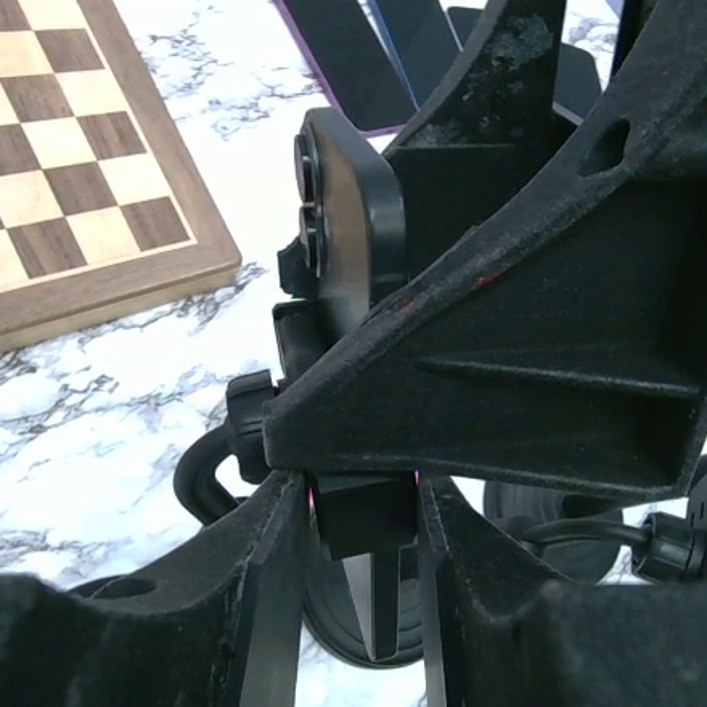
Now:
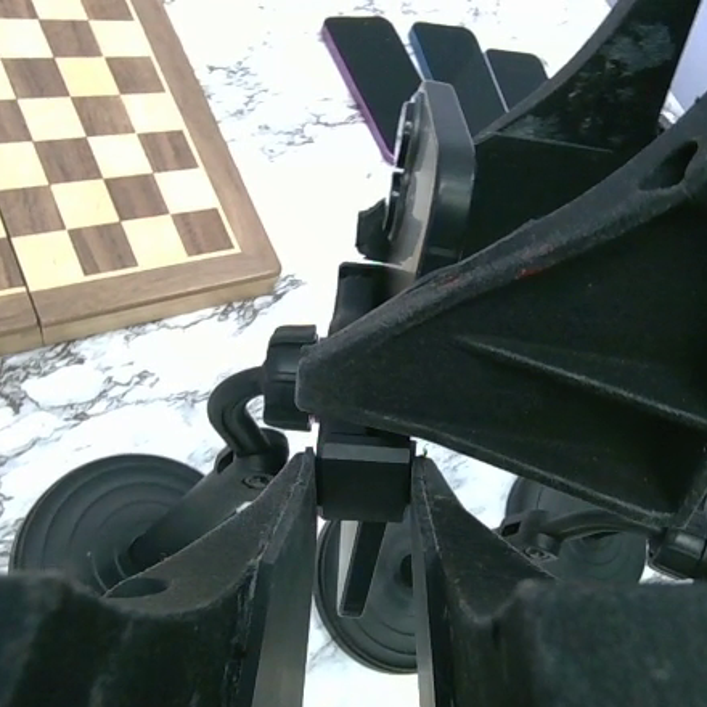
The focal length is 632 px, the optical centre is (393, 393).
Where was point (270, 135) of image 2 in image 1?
[222, 111]
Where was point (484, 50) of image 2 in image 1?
[444, 6]
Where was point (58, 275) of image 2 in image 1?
[0, 280]
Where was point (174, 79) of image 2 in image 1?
[113, 53]
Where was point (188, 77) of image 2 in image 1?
[129, 50]
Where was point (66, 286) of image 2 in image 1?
[10, 292]
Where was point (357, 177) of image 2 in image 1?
hidden
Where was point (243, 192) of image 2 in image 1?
[196, 176]
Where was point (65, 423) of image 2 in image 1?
[20, 437]
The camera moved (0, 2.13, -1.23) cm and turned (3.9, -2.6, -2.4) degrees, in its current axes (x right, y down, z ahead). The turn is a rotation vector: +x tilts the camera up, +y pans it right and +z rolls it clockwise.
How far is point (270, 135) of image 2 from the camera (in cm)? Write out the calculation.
Same point in image 1: (222, 111)
Lens distortion: small
Corrected for the turn = (222, 111) rotated by (-3.9, 2.6, 2.4) degrees = (267, 158)
Disparity in y = 158 - 135 = 23 px
Pixels from centre = 158 - 393 = -235 px
Depth = (focal length · move down - pixels from centre · move ahead) / disparity = (632 · 2.13 - (-235) · (-1.23)) / 23 = (1346.16 - 289.05) / 23 = 1057.11 / 23 = 46.0 cm
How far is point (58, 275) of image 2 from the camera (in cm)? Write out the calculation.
Same point in image 1: (0, 280)
Lens distortion: small
Corrected for the turn = (0, 280) rotated by (-3.9, 2.6, 2.4) degrees = (46, 311)
Disparity in y = 311 - 275 = 36 px
Pixels from centre = 311 - 393 = -82 px
Depth = (focal length · move down - pixels from centre · move ahead) / disparity = (632 · 2.13 - (-82) · (-1.23)) / 36 = (1346.16 - 100.86) / 36 = 1245.3 / 36 = 34.6 cm
